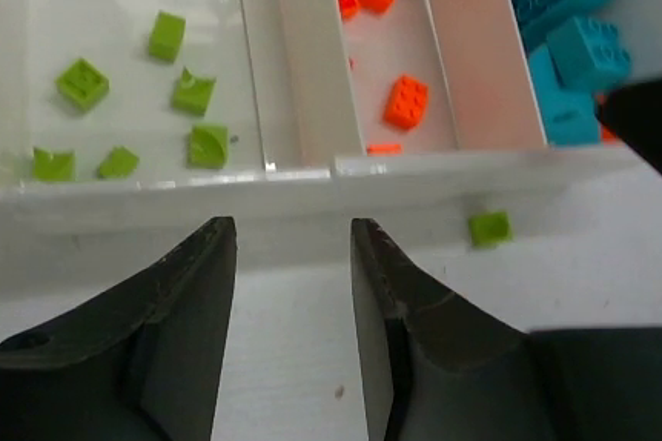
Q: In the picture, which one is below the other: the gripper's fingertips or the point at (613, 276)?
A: In the picture, the point at (613, 276) is below the gripper's fingertips.
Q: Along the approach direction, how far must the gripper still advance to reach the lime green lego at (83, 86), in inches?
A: 4.2 in or so.
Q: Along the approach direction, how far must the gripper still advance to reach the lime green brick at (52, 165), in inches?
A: 2.9 in or so.
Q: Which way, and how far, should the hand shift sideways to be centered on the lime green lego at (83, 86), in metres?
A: From here, 0.097 m left.
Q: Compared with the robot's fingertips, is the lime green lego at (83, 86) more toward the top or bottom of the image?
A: The lime green lego at (83, 86) is nearer the top of the image than the robot's fingertips.
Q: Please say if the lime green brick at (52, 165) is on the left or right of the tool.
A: For the lime green brick at (52, 165), it's left.
